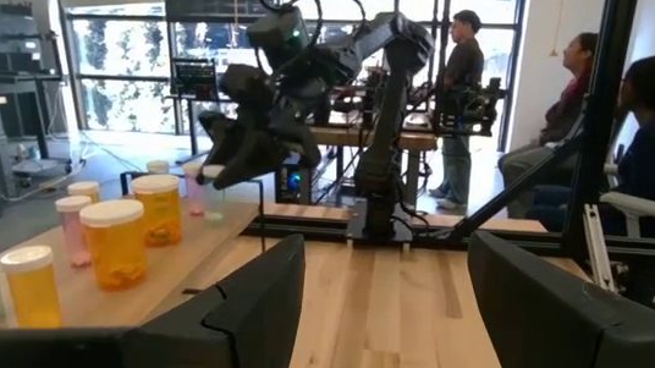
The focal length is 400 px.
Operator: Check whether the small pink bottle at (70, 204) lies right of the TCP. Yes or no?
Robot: no
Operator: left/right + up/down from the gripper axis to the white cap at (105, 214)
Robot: 20.7 cm to the left and 7.6 cm down
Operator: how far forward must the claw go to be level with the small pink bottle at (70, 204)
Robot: about 22.3 cm
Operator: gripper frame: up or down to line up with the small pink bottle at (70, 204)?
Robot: down
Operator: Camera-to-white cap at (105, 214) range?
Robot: about 31.5 cm
